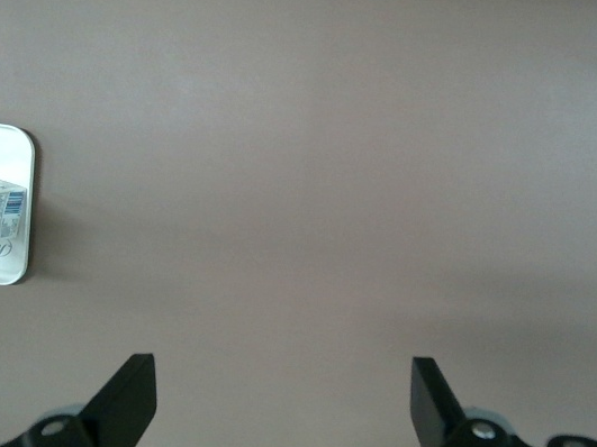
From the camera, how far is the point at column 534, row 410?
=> Around 578 mm
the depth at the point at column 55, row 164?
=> Around 598 mm
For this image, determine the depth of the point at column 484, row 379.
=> Around 579 mm
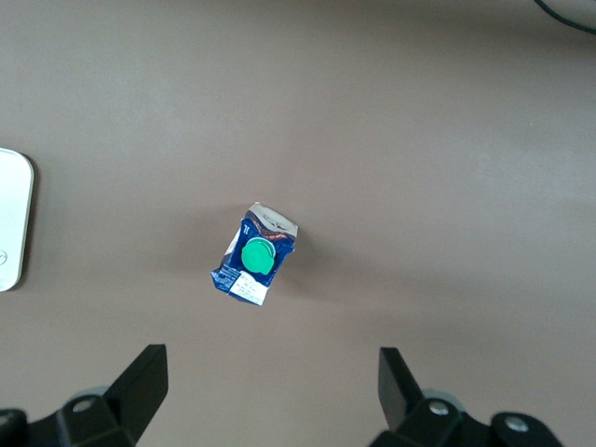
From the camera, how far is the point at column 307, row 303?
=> Around 570 mm
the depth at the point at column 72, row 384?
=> Around 588 mm
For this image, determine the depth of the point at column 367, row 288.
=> Around 566 mm
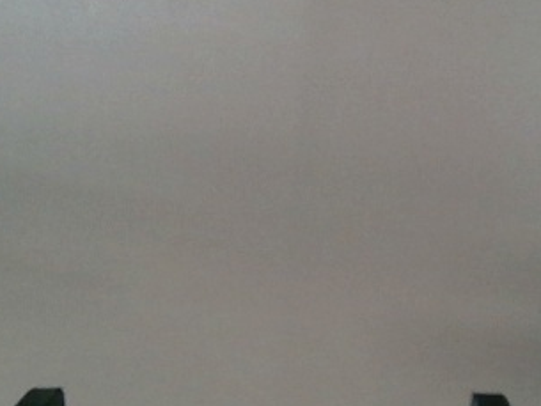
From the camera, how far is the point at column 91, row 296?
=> Around 617 mm
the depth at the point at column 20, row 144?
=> Around 600 mm
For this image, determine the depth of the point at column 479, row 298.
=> Around 569 mm
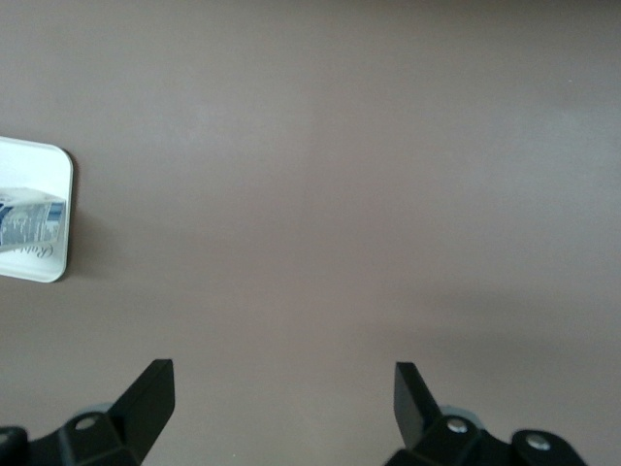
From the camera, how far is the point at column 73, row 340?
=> Around 632 mm
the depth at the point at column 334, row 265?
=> Around 584 mm
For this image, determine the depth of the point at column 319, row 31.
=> Around 538 mm
